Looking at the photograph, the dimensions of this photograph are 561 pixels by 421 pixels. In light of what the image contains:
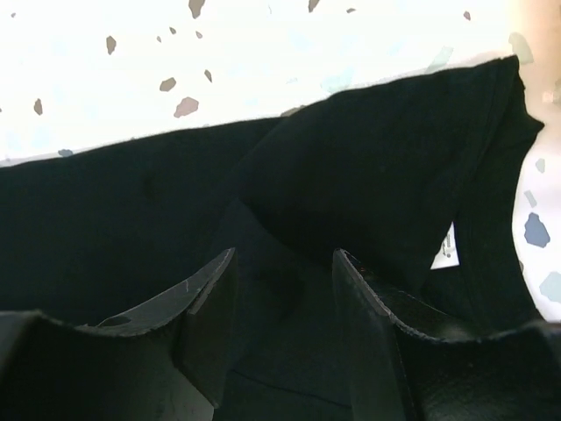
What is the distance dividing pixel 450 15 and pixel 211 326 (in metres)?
0.207

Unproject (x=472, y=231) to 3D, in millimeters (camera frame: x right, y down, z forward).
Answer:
(113, 10, 209)

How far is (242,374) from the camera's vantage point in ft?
0.859

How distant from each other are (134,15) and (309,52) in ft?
0.414

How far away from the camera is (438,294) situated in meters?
0.221

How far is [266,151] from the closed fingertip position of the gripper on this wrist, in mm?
92

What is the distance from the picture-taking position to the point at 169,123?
0.244 meters

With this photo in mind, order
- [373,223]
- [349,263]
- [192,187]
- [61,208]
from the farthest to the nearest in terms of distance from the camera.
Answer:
1. [61,208]
2. [192,187]
3. [373,223]
4. [349,263]

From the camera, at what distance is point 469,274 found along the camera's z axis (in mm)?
214

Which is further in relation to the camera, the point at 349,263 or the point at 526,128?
the point at 526,128

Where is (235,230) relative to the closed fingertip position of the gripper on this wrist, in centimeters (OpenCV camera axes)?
(-3.4, -0.8, 8.5)

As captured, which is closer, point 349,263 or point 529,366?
point 529,366

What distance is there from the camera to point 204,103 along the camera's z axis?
23.6 centimetres

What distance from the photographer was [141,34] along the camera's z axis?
9.29 inches

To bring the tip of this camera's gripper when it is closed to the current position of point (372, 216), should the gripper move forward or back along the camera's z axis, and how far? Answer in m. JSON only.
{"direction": "forward", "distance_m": 0.061}

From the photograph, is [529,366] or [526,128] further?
[526,128]

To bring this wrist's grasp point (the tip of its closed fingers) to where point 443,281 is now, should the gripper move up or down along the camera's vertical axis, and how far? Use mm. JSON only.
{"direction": "down", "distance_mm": 24}

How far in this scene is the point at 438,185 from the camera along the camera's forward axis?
0.644 ft

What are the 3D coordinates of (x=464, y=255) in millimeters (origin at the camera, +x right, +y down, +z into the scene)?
(110, 25, 214)

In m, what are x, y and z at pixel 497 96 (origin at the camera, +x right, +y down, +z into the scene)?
(0.107, -0.061, 0.173)

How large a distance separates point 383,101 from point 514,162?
84 millimetres

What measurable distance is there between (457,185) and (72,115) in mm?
276

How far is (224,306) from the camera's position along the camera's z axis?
118 millimetres

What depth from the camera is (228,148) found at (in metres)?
0.231

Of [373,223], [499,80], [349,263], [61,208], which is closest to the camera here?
[349,263]

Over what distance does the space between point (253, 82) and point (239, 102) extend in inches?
0.63

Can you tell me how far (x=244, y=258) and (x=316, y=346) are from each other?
0.082 meters
